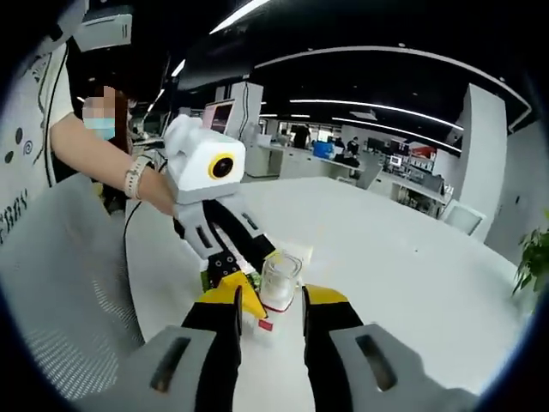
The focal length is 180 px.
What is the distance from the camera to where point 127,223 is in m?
0.349

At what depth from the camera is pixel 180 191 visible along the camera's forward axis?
0.153 m

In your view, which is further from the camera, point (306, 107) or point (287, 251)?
point (306, 107)

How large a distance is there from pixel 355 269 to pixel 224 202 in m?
0.286

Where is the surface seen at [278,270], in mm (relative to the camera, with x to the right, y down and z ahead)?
(5, 49, 132)

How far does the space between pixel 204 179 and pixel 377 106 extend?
207.51 inches

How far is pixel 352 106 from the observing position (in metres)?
4.441

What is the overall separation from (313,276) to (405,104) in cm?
504.6

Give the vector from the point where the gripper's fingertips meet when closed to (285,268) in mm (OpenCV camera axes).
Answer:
(-1, -7, 8)

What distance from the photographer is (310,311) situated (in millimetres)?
78

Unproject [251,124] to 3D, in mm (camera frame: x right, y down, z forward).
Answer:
(-475, -1961, 3992)

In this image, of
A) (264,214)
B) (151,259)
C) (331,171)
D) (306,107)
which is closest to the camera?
(151,259)

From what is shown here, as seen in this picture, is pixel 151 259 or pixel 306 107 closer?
pixel 151 259

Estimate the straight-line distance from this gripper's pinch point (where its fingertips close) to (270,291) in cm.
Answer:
1.9

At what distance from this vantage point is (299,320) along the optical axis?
209 millimetres

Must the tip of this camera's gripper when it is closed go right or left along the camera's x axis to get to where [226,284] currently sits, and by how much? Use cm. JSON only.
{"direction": "left", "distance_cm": 4.8}

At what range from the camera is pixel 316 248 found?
38.5 centimetres

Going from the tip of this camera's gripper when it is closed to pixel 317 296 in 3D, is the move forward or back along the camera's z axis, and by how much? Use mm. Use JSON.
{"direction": "back", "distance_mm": 38}

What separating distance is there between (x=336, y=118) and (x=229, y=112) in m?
5.247

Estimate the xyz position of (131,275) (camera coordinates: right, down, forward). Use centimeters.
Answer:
(-23.3, 11.6, 22.0)

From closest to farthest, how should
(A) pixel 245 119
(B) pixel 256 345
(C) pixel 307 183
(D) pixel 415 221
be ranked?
1. (B) pixel 256 345
2. (D) pixel 415 221
3. (C) pixel 307 183
4. (A) pixel 245 119

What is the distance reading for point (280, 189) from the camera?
790 millimetres

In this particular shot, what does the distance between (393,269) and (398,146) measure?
16.715 feet

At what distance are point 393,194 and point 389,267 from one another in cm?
229.1

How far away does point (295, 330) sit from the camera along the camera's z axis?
19.3 centimetres

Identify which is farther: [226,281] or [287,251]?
[287,251]

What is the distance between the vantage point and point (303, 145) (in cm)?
447.6
